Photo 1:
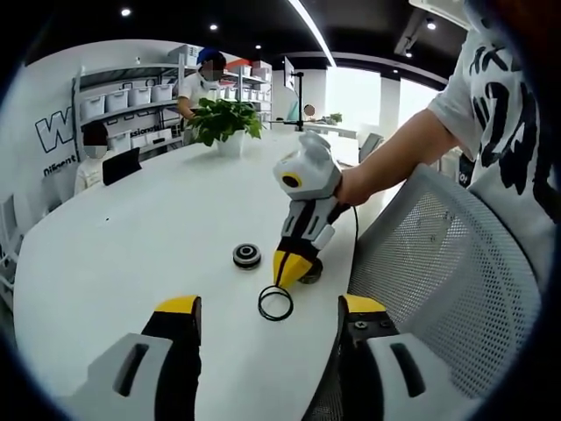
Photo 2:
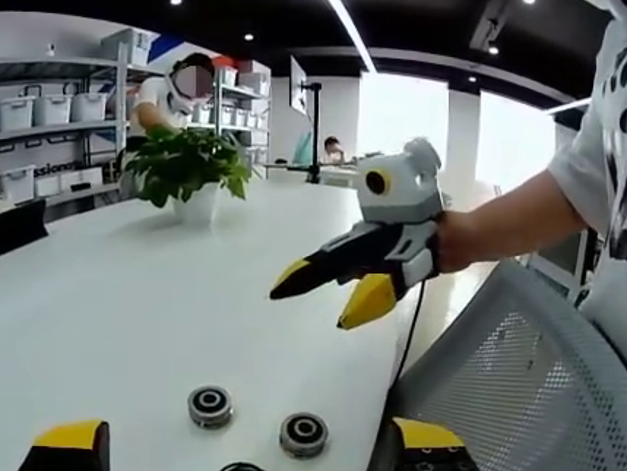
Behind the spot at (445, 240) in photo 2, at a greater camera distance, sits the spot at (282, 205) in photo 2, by 91.9 cm.
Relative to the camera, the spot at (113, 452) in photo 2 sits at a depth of 17.4 cm.
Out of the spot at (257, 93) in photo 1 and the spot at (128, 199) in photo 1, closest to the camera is the spot at (128, 199) in photo 1.
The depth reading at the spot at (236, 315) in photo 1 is 20.3 cm.
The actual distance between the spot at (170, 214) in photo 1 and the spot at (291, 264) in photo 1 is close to 33.8 cm.
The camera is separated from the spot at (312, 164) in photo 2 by 219.9 cm.
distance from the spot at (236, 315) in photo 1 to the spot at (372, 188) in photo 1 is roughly 26.6 cm
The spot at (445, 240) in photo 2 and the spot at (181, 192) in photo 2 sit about 72.9 cm from each other.
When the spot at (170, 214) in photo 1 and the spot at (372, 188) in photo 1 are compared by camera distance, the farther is the spot at (170, 214) in photo 1.
